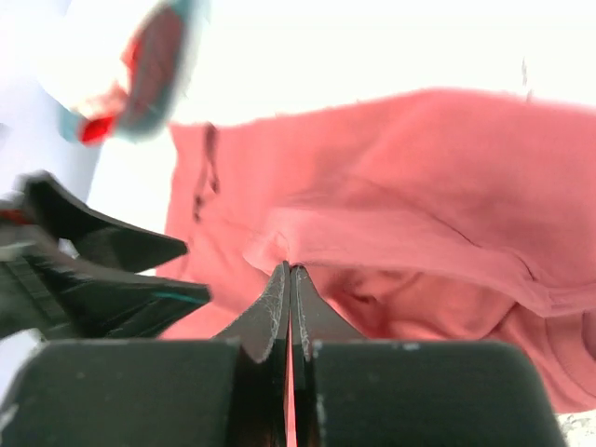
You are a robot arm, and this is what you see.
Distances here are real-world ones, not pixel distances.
Operator: Quick check: how far is pixel x=91, y=285 from pixel x=282, y=88? Answer in a sentence.
Robot: It's about 30.7 cm.
Operator: Quick one: pixel x=83, y=196 nearer the lens than pixel x=372, y=19? Reply YES or NO.
Robot: NO.
Operator: What distance is pixel x=94, y=167 from the camera at? Tell me briefly.
Robot: 71.0 cm or so.
Operator: Can you tell how far pixel x=214, y=319 is from the camera? Tell me briefly.
Robot: About 42.2 cm.
Operator: If I'm looking through this camera, how far away is pixel x=282, y=88? Answer in a sentence.
Robot: It's roughly 42.2 cm from the lens.
Operator: Estimate the camera's range to pixel x=509, y=323. Answer in a sentence.
Robot: The camera is 24.0 cm from pixel x=509, y=323.
Operator: How far away does pixel x=91, y=285 sit from the point where this was shot? Tell me briefly.
Robot: 20.3 cm, roughly.
Operator: How far would I have to move to get from pixel x=214, y=319 to pixel x=509, y=323 in a straight line? Tell me briefly.
Robot: Around 30.3 cm.
